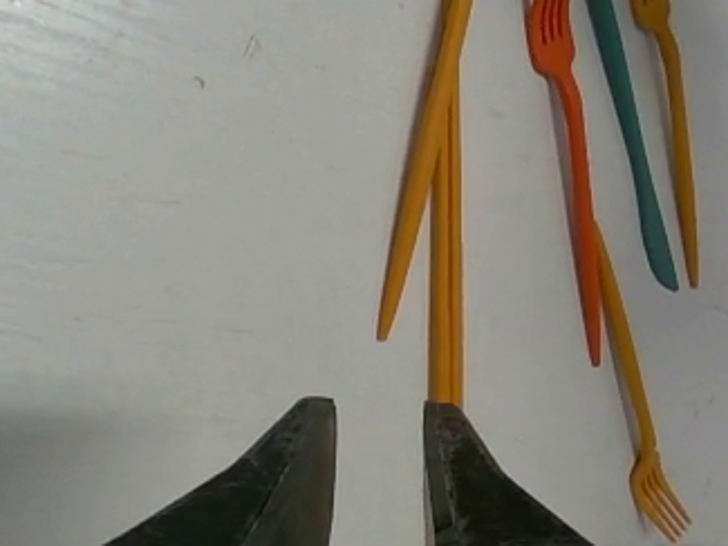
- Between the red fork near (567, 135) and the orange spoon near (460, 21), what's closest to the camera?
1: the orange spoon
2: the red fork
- 1
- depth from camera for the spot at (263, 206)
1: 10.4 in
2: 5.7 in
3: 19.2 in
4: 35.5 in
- 1
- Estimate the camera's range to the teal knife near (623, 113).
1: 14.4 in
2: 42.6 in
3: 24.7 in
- 1
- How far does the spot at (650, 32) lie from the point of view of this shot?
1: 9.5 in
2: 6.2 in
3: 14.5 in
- 3
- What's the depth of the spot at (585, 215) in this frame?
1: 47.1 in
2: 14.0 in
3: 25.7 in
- 2
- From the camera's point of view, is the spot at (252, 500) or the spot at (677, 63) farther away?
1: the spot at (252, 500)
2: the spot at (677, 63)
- 2
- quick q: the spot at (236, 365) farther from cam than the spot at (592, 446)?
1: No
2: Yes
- 1
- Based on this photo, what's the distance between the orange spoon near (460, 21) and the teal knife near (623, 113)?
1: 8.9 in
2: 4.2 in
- 2
